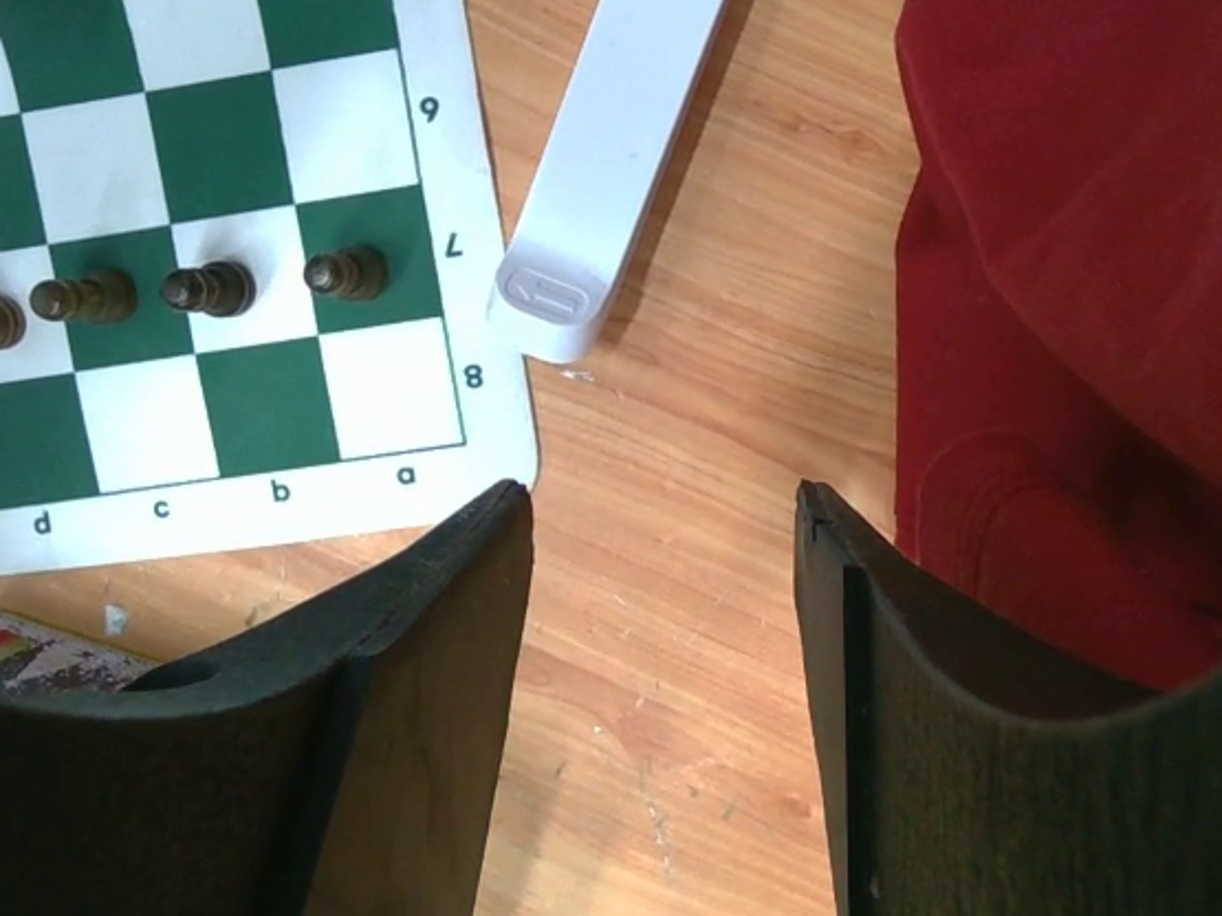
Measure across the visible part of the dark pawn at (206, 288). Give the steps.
Physical size: about 2.4 cm
Opposite edges: (161, 288), (254, 288)
Size in the image = 254 - 161 = 93 px
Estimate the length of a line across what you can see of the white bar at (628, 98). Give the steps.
Physical size: about 2.9 cm
Opposite edges: (572, 77), (681, 118)
Size in the image = sqrt((681 - 572)^2 + (118 - 77)^2) = 116 px
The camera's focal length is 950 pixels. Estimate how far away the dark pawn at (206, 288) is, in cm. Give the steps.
Distance from the camera = focal length * physical size / size in the image = 950 * 2.4 / 93 = 24.5 cm
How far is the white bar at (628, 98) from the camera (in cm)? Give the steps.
Distance from the camera = focal length * physical size / size in the image = 950 * 2.9 / 116 = 23.8 cm
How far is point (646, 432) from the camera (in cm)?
26.8
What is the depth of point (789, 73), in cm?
25.5
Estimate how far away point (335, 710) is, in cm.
7.0
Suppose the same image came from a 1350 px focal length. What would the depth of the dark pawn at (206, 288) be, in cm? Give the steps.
Distance from the camera = focal length * physical size / size in the image = 1350 * 2.4 / 93 = 34.8 cm
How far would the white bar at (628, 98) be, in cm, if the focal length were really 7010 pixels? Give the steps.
Distance from the camera = focal length * physical size / size in the image = 7010 * 2.9 / 116 = 175.2 cm
